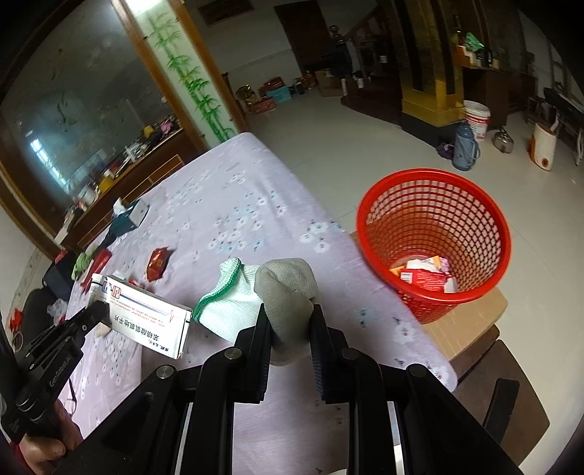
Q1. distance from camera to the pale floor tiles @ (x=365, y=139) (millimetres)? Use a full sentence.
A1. The estimated depth of the pale floor tiles @ (x=365, y=139) from the camera is 1858 millimetres.

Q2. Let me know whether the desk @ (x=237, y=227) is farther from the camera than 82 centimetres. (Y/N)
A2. N

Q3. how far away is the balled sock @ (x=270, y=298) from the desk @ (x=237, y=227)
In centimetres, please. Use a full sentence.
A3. The segment joining the desk @ (x=237, y=227) and the balled sock @ (x=270, y=298) has a length of 30.0 centimetres.

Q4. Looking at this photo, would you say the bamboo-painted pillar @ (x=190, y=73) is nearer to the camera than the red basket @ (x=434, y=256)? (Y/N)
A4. N

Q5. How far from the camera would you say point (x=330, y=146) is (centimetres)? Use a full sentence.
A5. From the viewpoint of this photo, point (x=330, y=146) is 195.0 centimetres away.

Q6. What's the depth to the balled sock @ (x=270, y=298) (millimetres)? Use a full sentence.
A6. In this image, the depth of the balled sock @ (x=270, y=298) is roughly 106 millimetres.

